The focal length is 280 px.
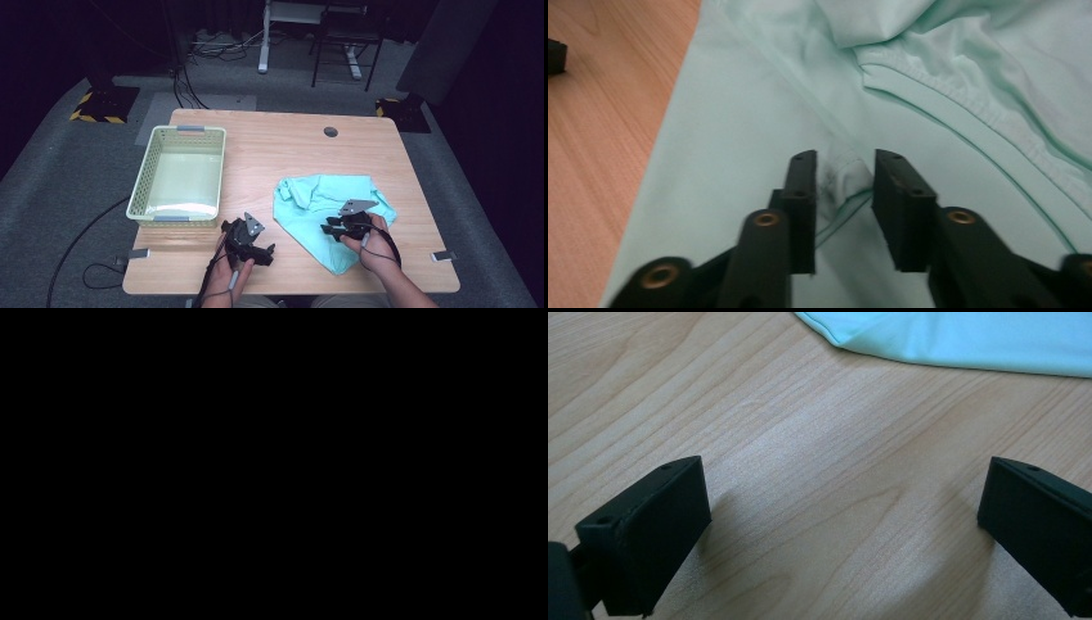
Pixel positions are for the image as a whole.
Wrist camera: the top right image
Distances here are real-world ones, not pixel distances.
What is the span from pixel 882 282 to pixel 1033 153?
0.277 ft

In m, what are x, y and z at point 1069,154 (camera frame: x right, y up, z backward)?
(0.105, 0.000, -0.116)

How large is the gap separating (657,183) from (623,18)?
0.366ft

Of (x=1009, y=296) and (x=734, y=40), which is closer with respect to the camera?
(x=1009, y=296)

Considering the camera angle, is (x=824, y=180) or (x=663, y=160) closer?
(x=824, y=180)

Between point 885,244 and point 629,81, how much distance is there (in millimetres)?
147

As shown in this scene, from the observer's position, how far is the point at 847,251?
10.5 centimetres

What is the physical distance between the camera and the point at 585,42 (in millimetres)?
155

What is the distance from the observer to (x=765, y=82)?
0.138 m

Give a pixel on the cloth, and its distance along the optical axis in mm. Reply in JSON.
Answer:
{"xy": [740, 97], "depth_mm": 135}

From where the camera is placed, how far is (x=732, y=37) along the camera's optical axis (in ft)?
0.499

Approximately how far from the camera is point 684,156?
12.3 centimetres

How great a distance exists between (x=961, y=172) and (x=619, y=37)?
191 millimetres

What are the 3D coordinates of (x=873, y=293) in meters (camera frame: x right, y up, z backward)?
(0.019, -0.050, -0.099)

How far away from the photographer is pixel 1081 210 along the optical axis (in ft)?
0.352

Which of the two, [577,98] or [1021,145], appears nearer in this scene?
[1021,145]

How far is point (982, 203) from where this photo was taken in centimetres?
11.0

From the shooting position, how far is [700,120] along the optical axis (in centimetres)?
13.1
